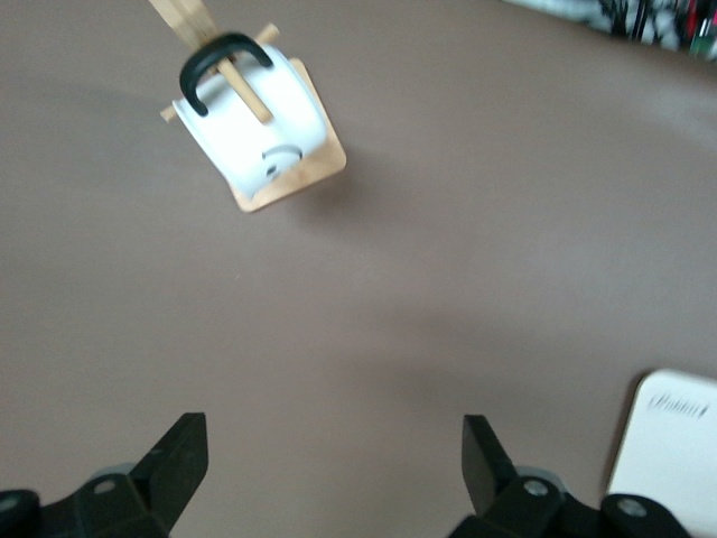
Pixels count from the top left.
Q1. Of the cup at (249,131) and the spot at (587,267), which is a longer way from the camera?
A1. The spot at (587,267) is more distant.

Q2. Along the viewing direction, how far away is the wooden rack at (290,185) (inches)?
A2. Approximately 23.4 in.

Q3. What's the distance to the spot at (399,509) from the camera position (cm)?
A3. Around 63.1 cm.

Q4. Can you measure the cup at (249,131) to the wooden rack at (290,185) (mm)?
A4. Somewhere around 283 mm.

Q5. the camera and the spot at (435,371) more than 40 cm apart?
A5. Yes.

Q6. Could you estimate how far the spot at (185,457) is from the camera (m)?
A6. 0.133 m.

